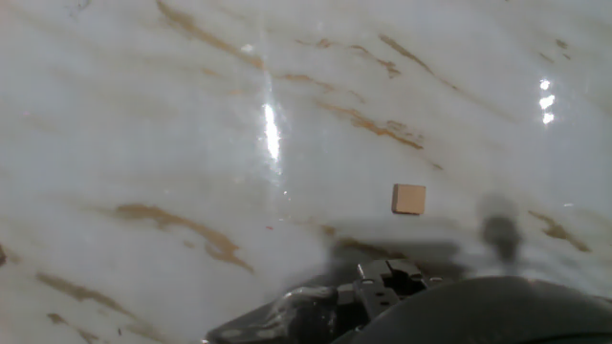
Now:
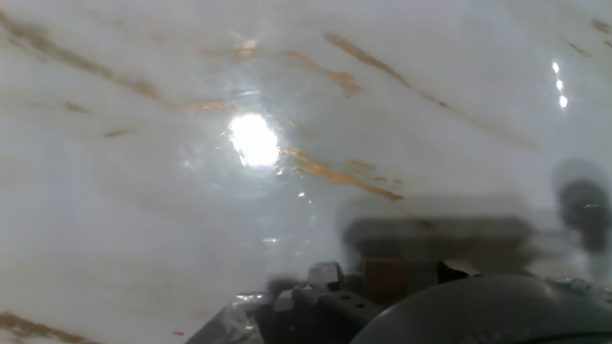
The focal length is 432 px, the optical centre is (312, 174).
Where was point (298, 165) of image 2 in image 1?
[353, 121]
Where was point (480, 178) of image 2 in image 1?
[475, 138]
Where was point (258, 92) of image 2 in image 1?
[332, 70]
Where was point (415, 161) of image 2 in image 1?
[433, 124]
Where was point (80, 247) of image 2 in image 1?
[208, 165]
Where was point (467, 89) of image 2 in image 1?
[470, 78]
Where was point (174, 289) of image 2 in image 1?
[268, 197]
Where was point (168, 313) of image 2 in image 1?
[263, 213]
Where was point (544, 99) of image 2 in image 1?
[520, 89]
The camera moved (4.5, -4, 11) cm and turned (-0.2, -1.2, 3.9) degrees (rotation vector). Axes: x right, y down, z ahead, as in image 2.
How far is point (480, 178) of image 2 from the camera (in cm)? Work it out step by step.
In image 1: (475, 138)
Lens distortion: small
Corrected for the turn = (475, 138) rotated by (0.2, 1.2, -3.9) degrees = (483, 125)
Parallax in y = 125 - 178 = -53 px
Pixels from centre = 125 - 174 = -49 px
Depth = (focal length · move down - pixels from centre · move ahead) / parallax = (432 · (-4) - (-49) · 11) / (-53) = (-1728 - (-539)) / (-53) = -1189 / (-53) = 22.4 cm
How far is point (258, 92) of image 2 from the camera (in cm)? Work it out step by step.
In image 1: (332, 70)
Lens distortion: small
Corrected for the turn = (332, 70) rotated by (0.2, 1.2, -3.9) degrees = (334, 67)
Parallax in x = 334 - 258 = 76 px
Pixels from centre = 334 - 312 = 22 px
Depth = (focal length · move right - pixels from centre · move ahead) / parallax = (432 · 4.5 - 22 · 11) / 76 = (1944 - 242) / 76 = 1702 / 76 = 22.4 cm
